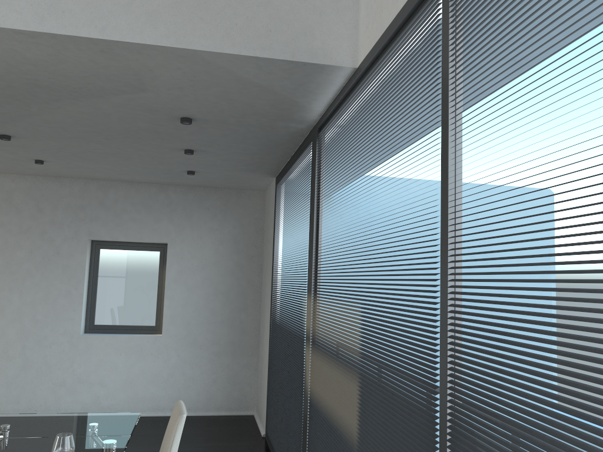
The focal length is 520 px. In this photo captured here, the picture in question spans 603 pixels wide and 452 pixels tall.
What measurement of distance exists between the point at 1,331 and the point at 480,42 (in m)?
6.03

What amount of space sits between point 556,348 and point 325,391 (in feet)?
6.65

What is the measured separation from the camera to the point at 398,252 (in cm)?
207

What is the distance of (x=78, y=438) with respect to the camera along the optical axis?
107 inches

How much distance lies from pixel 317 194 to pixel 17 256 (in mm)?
4087

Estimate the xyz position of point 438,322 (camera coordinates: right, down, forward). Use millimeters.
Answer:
(443, 314, 1691)

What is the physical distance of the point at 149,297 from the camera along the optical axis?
6334 millimetres

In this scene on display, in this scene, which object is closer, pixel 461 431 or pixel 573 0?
pixel 573 0

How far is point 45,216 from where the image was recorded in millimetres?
6002

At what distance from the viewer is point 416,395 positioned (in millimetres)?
1759

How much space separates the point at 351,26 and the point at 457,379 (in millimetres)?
1937

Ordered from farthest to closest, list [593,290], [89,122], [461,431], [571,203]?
[89,122]
[461,431]
[571,203]
[593,290]

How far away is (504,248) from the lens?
1.30 metres

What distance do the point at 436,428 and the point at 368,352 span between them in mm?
664

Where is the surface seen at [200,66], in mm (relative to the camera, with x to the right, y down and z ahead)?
(-533, -841, 2758)

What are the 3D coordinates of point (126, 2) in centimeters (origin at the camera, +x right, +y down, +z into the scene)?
(-84, -107, 251)

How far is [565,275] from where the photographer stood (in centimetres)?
108

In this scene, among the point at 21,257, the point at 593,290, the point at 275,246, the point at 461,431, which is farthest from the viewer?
the point at 21,257

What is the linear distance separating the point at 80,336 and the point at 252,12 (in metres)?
4.65

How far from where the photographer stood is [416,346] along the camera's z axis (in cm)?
177

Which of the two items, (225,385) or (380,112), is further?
(225,385)

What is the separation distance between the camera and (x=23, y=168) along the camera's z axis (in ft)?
18.4

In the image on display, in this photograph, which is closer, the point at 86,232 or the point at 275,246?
the point at 275,246
